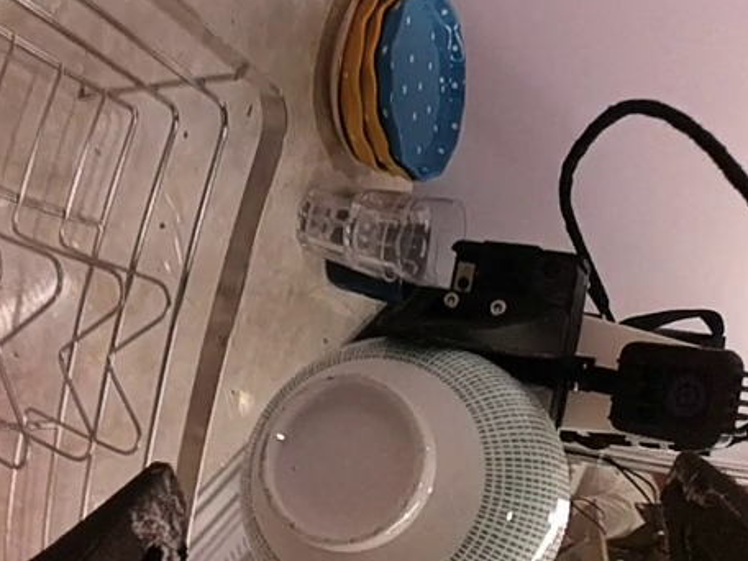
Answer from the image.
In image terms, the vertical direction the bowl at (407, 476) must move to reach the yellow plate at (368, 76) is up.
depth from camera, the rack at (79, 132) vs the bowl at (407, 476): farther
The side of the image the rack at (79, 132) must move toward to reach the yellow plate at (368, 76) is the right.
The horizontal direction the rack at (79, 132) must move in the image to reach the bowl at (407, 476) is right.
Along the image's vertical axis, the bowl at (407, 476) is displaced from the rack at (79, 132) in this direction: down.
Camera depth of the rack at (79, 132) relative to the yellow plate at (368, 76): closer.
